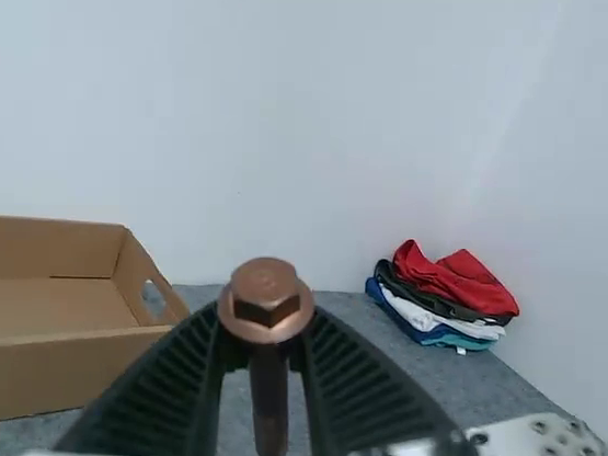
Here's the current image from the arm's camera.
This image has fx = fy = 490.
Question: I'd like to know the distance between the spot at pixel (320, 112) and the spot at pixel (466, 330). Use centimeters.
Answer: approx. 36.8 cm

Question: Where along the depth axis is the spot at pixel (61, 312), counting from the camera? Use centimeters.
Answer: approx. 46.8 cm

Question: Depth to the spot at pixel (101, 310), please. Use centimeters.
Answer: approx. 49.3 cm

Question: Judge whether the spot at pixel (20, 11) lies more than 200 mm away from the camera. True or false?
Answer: true

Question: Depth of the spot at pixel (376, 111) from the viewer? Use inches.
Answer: approx. 26.0 in

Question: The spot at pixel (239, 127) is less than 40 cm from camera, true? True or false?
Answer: false

